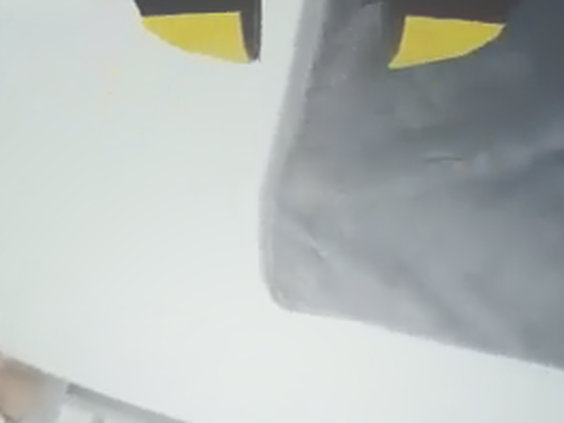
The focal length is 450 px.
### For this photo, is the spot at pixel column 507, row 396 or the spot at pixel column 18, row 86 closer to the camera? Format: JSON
{"result": "spot at pixel column 18, row 86"}

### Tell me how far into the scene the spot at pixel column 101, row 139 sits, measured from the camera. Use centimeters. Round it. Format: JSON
{"result_cm": 23}

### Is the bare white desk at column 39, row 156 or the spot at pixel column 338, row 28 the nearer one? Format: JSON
{"result": "spot at pixel column 338, row 28"}

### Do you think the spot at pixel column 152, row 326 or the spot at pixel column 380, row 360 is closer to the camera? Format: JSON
{"result": "spot at pixel column 380, row 360"}

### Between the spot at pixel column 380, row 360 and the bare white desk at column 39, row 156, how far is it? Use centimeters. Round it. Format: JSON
{"result_cm": 31}

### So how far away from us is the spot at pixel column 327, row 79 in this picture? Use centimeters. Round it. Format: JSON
{"result_cm": 16}

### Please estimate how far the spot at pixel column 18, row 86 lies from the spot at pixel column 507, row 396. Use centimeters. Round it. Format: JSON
{"result_cm": 48}

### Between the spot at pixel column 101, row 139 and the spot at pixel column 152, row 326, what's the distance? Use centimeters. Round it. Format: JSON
{"result_cm": 26}

